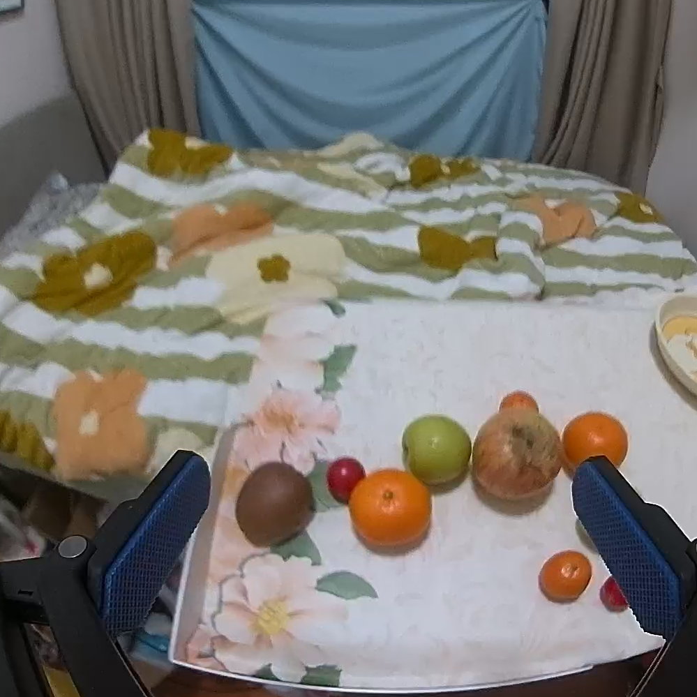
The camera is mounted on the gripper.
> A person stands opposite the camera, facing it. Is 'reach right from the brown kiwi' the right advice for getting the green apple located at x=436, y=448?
no
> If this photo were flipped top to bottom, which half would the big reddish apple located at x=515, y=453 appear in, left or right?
right
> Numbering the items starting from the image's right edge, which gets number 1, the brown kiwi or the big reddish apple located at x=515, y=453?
the big reddish apple
